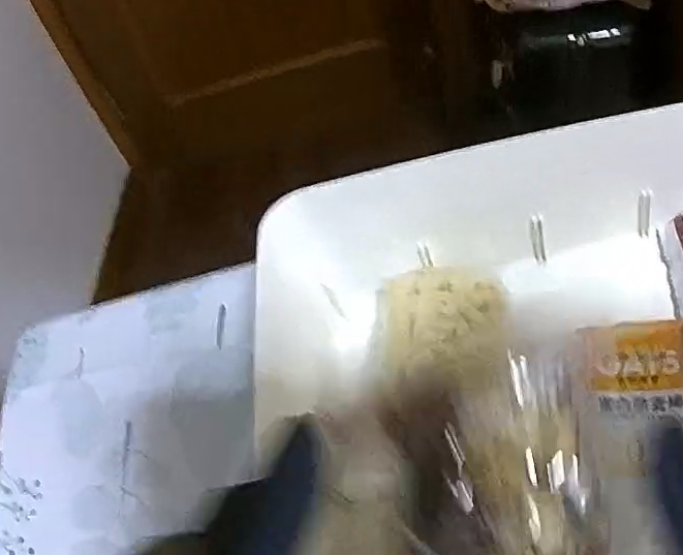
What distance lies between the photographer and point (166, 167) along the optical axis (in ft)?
5.25

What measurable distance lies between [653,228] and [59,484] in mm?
380

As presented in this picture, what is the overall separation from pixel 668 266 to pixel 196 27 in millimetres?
1244

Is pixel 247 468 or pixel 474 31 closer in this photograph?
pixel 247 468

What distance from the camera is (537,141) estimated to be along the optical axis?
269 millimetres

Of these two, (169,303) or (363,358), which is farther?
(169,303)

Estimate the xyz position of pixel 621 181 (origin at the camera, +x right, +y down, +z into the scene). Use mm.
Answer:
(136, -48, 288)

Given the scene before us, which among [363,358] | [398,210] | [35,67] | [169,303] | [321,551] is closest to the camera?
[321,551]

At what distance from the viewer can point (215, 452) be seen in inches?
13.04

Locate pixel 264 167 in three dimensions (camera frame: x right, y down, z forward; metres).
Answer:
(-0.188, -0.256, 1.492)

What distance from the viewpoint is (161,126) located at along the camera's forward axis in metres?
1.51

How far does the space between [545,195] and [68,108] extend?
1.33 meters

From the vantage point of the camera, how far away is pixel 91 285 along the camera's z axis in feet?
4.43

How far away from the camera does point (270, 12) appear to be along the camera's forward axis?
1.28 meters

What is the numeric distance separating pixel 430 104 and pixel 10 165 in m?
0.94

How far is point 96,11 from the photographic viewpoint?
4.122 feet

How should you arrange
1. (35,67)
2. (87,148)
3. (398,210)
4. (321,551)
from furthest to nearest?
(87,148) → (35,67) → (398,210) → (321,551)

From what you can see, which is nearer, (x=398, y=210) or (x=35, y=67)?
(x=398, y=210)

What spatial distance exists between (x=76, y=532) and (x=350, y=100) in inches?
49.98

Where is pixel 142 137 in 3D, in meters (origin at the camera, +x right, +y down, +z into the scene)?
(-0.517, -0.344, 1.539)

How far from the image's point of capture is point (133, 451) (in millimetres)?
348

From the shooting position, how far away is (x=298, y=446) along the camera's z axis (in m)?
0.10

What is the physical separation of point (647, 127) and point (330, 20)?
1.15 metres
